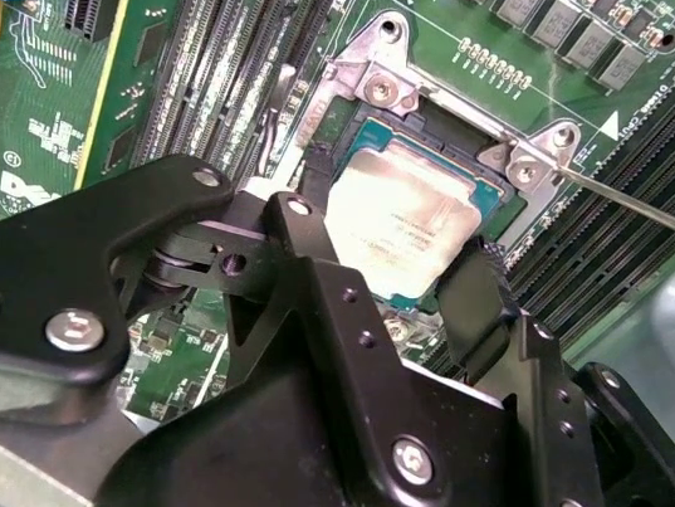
- the cpu at (402, 220) z-depth: 5.8 inches
- the socket at (439, 112) observed depth: 5.3 inches
- point (333, 440) camera depth: 2.6 inches
- direct distance the cpu at (402, 220)–point (333, 440): 3.5 inches
- range to point (148, 155): 5.8 inches
- point (288, 18) z distance from camera: 4.9 inches
- point (38, 307) depth: 2.5 inches
